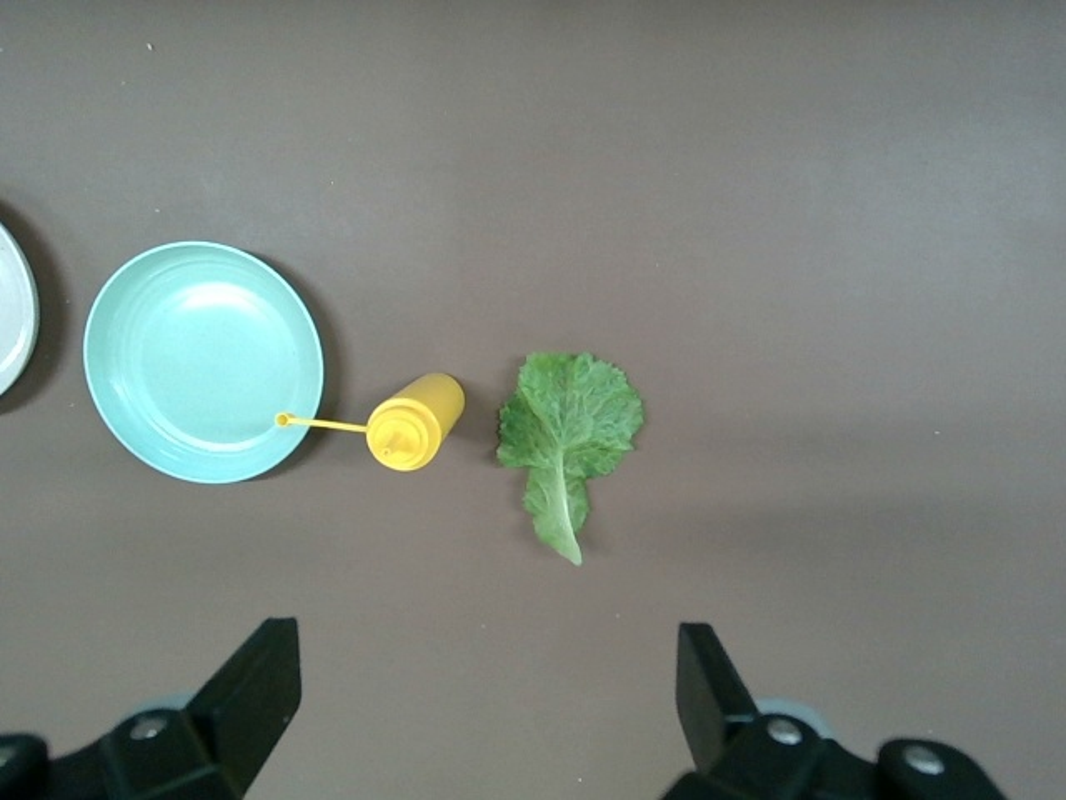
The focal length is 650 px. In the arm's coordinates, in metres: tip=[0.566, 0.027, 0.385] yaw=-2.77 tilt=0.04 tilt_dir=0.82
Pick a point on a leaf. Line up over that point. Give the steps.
Leaf: at (572, 417)
Going straight down, the gripper lands at: (536, 415)
Error right in the image ≈ 0.029 m
Error up in the image ≈ -0.002 m
Image right, in the arm's axes = (cos(yaw), sin(yaw)) = (cos(-2.77), sin(-2.77)) = (-0.932, -0.363)
Image up, in the arm's axes = (-sin(yaw), cos(yaw)) = (0.363, -0.932)
Move = error right × image right + error up × image up = 0.029 × (-0.932, -0.363) + (-0.002) × (0.363, -0.932) = (-0.028, -0.009) m
Goal = tip + move = (0.566, 0.027) + (-0.028, -0.009) = (0.538, 0.018) m
Distance to move = √((-0.028)² + (-0.009)²) = 0.029 m
Lined up to begin with (within 0.02 m)? 0.029 ≥ 0.02, so no
